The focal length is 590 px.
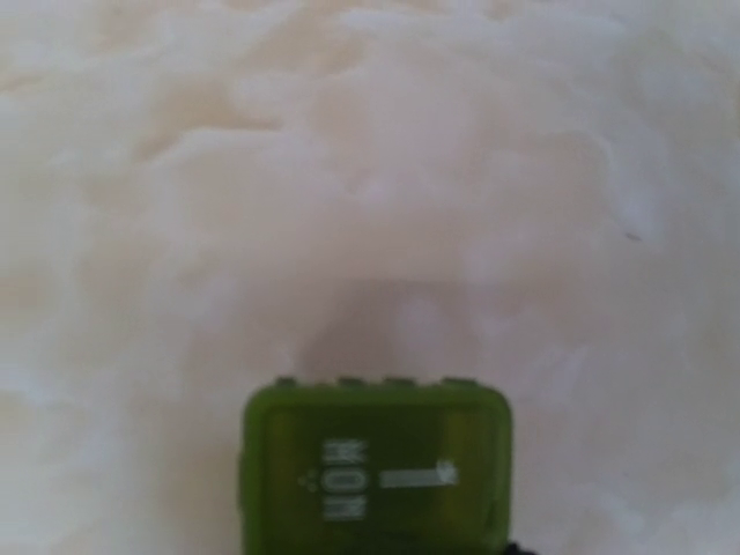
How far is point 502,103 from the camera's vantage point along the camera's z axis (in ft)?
0.395

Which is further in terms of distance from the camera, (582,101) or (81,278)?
(582,101)

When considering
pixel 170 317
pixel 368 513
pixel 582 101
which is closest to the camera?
pixel 368 513

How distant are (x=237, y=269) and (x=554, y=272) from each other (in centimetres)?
6.3

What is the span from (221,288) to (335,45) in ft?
0.175

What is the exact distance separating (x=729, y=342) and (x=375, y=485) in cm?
9.8

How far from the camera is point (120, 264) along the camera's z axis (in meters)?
0.101

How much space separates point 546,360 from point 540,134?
0.048 meters

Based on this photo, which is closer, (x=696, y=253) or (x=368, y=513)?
(x=368, y=513)

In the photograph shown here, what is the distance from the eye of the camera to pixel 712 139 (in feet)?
0.436

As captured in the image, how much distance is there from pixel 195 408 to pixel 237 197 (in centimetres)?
3.9

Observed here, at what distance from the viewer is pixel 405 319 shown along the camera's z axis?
4.35 inches

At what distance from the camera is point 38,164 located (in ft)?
0.325

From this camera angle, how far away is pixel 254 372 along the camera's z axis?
104 mm

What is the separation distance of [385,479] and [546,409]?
48 millimetres

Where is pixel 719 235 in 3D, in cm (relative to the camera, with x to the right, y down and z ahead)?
(8.6, -1.0, 13.0)

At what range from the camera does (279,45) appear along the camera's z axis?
11.1 centimetres

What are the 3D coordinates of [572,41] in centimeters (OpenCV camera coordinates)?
(4.8, -5.5, 12.7)

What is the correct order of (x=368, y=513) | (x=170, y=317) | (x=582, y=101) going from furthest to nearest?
(x=582, y=101), (x=170, y=317), (x=368, y=513)

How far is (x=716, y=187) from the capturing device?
0.131 metres

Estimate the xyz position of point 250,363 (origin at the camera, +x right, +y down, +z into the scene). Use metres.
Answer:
(-0.020, 0.015, 0.104)

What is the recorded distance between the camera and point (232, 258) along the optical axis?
10.5 centimetres

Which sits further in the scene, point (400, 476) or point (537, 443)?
point (537, 443)
